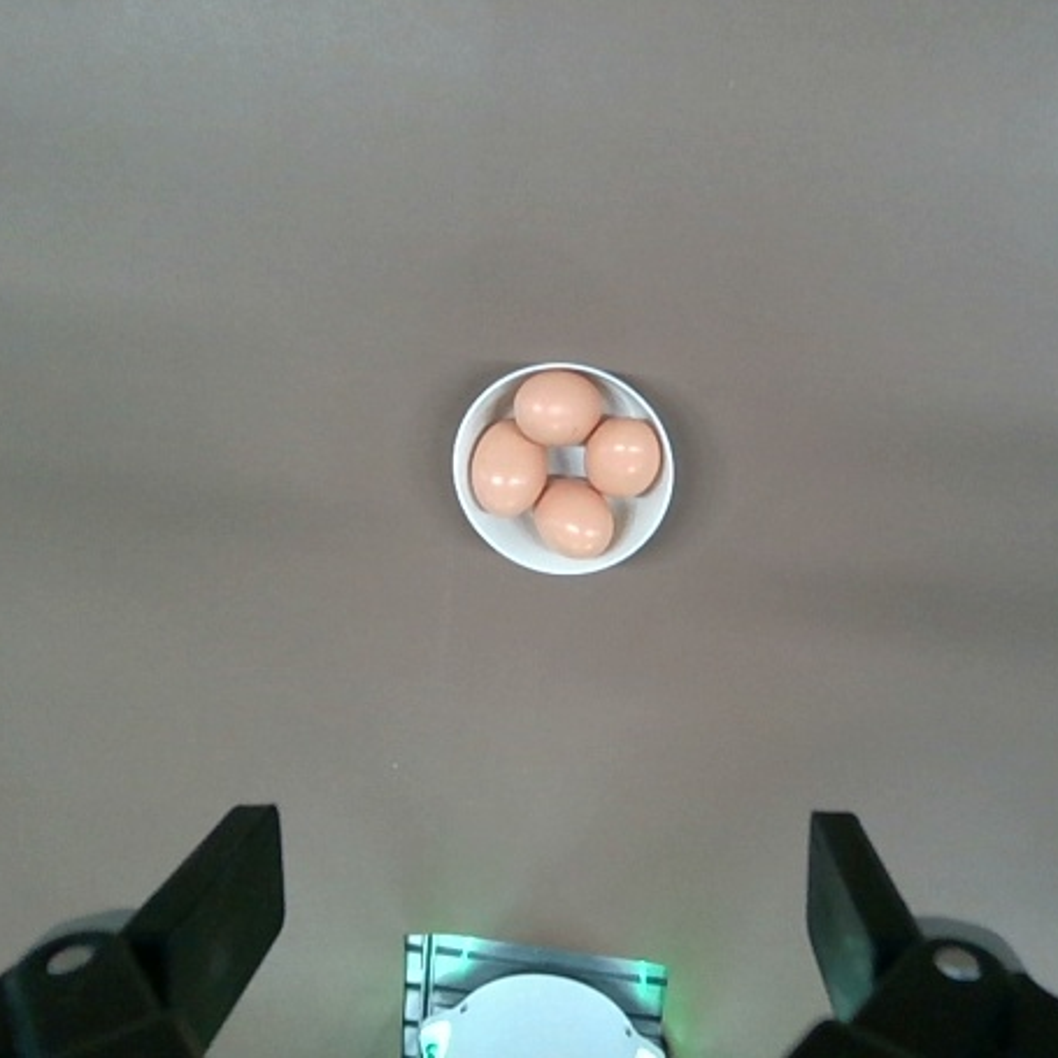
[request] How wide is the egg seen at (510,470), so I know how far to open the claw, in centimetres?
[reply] 4.2
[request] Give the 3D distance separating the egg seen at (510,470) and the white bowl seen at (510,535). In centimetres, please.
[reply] 4.2
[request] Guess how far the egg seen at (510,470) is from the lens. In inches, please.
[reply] 18.9
